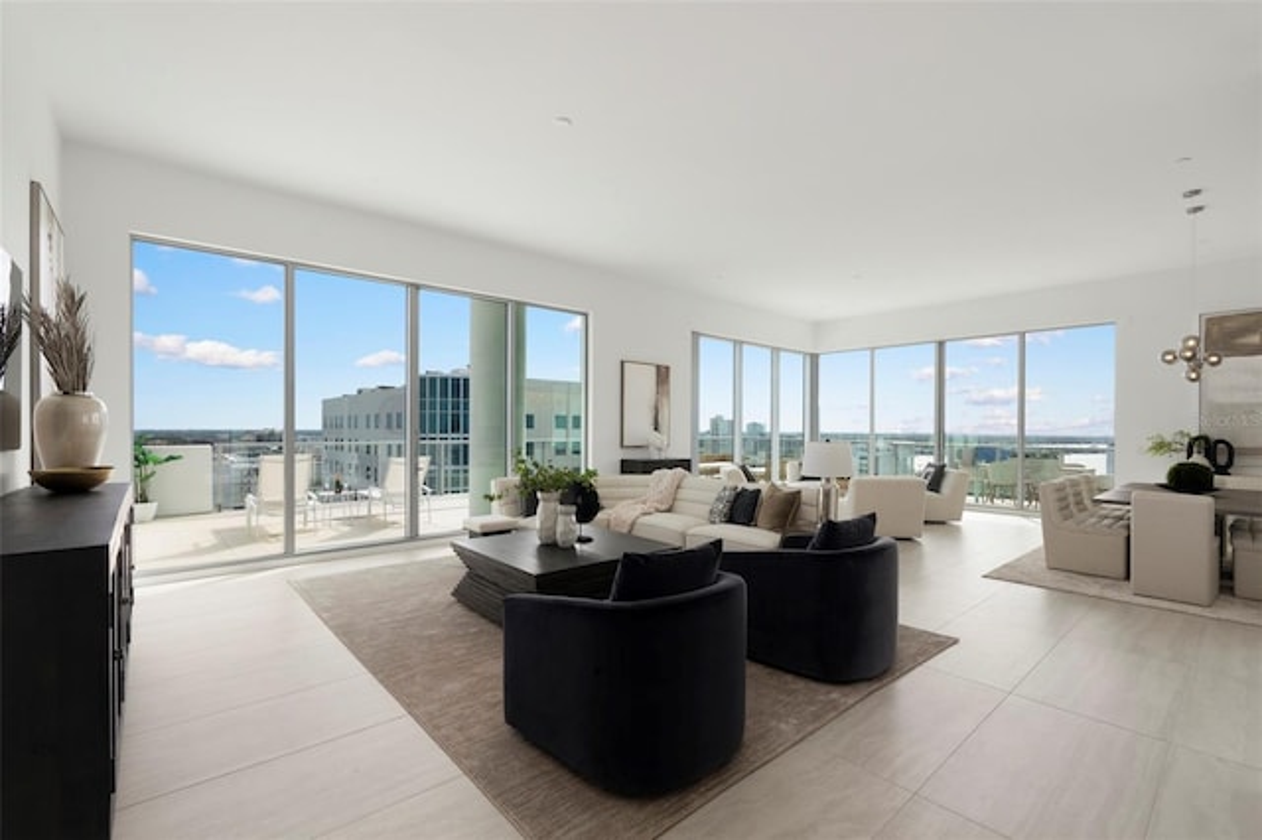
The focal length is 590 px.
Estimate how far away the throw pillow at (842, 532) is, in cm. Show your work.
Edges: (809, 541), (876, 529)
True span ≈ 33.4 cm
Span in the image = √((876 − 809)² + (541 − 529)²) = 68 px
Depth = focal length × true span / span in the image = 590 × 33.4 / 68 = 289.8 cm
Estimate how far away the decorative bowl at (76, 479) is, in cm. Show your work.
Edges: (31, 481), (110, 476)
True span ≈ 33.7 cm
Span in the image = √((110 − 31)² + (481 − 476)²) = 79 px
Depth = focal length × true span / span in the image = 590 × 33.7 / 79 = 251.7 cm
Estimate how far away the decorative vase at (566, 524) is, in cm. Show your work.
Edges: (566, 504), (566, 548)
True span ≈ 29.2 cm
Span in the image = 548 − 504 = 44 px
Depth = focal length × true span / span in the image = 590 × 29.2 / 44 = 391.5 cm
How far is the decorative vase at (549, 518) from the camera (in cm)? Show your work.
Edges: (549, 492), (545, 545)
True span ≈ 37.0 cm
Span in the image = √((549 − 545)² + (545 − 492)²) = 53 px
Depth = focal length × true span / span in the image = 590 × 37.0 / 53 = 411.9 cm
